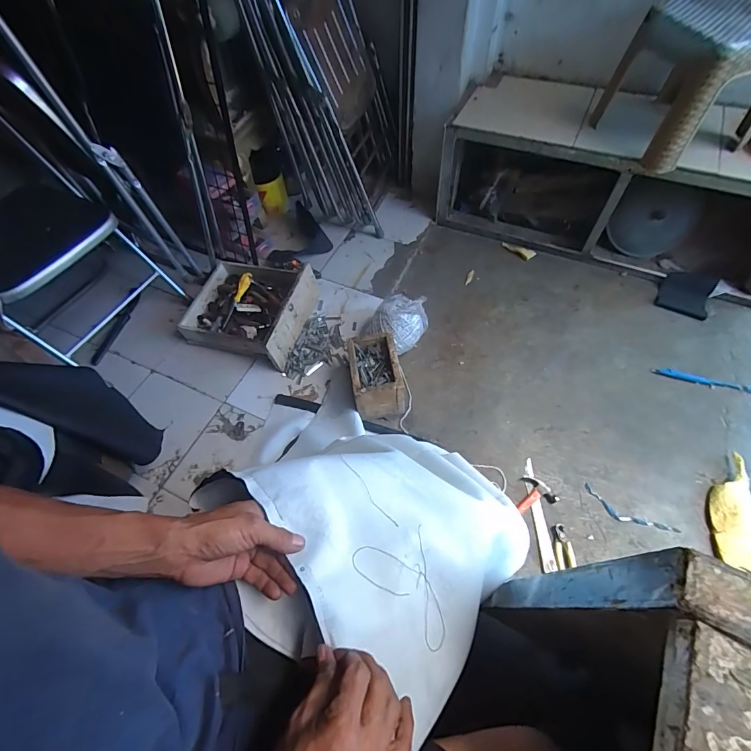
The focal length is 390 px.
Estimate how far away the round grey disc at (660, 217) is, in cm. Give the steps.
Endpoints: (616, 205), (697, 223)
Actual size ≈ 28.6 cm
Size in the image = √((697 − 616)² + (223 − 205)²) = 83 px
Distance from the camera = focal length × actual size / size in the image = 390 × 28.6 / 83 = 134.4 cm
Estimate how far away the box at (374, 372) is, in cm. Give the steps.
Endpoints: (372, 335), (386, 420)
Actual size ≈ 26.0 cm
Size in the image = √((386 − 372)² + (420 − 335)²) = 86 px
Distance from the camera = focal length × actual size / size in the image = 390 × 26.0 / 86 = 117.9 cm
